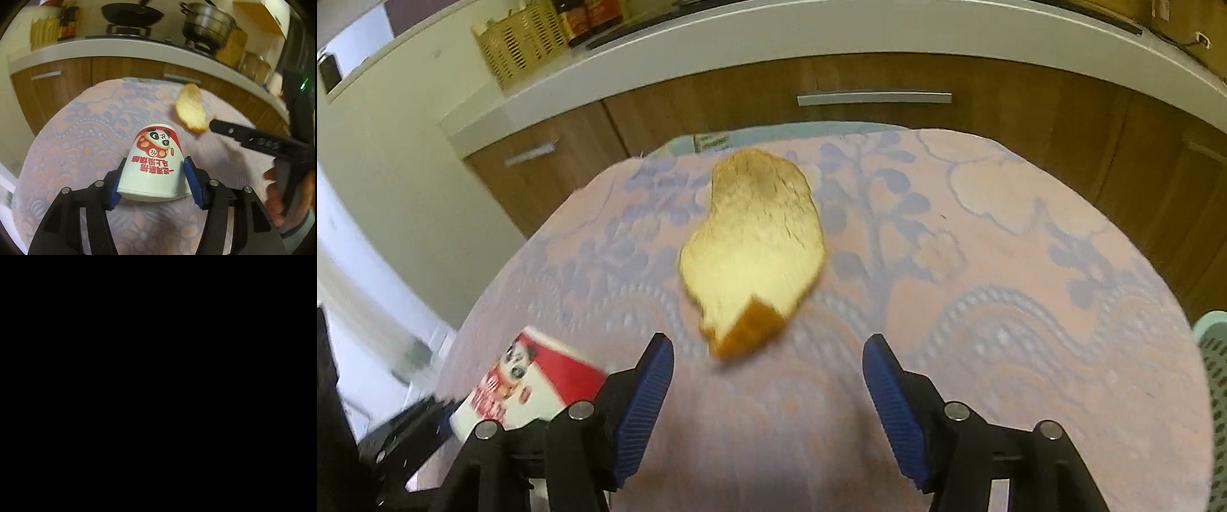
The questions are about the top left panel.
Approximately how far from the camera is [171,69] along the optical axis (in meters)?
0.354

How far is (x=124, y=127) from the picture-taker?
181 mm

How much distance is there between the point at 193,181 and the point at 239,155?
181 millimetres

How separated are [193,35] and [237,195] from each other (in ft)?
2.313

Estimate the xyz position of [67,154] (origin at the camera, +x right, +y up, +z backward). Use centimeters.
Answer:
(-11.6, -3.1, -12.3)

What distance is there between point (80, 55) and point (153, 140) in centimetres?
33.9

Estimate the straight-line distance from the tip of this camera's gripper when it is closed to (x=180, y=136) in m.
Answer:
0.080

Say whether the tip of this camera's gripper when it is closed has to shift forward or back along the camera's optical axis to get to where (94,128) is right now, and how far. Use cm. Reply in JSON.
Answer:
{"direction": "forward", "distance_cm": 3.3}

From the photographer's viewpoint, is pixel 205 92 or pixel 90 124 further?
pixel 205 92

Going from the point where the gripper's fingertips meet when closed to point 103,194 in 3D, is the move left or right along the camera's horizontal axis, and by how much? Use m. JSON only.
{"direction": "left", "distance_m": 0.036}

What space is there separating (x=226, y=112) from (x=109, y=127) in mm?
307

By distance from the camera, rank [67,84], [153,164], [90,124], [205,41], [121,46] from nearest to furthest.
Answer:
[153,164], [90,124], [121,46], [67,84], [205,41]

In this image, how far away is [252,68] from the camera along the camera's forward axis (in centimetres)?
66.2

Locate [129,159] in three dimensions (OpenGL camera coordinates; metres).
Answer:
(-0.024, -0.026, -0.102)

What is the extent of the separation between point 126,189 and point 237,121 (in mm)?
339

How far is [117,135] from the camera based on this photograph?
0.167 m

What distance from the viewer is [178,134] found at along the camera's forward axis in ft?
0.651

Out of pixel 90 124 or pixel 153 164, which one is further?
pixel 90 124

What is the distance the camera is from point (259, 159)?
21.0cm

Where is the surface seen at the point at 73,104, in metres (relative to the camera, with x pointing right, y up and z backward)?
(-0.157, 0.047, -0.182)

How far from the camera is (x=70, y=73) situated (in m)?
0.277

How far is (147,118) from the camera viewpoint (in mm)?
207

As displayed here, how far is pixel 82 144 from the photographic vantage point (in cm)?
14.0

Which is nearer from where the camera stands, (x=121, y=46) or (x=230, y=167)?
(x=230, y=167)

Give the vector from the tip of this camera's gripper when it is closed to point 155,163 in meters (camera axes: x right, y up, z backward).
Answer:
(-0.001, 0.006, 0.032)

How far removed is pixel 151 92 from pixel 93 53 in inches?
8.43

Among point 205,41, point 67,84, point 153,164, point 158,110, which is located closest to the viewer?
point 153,164
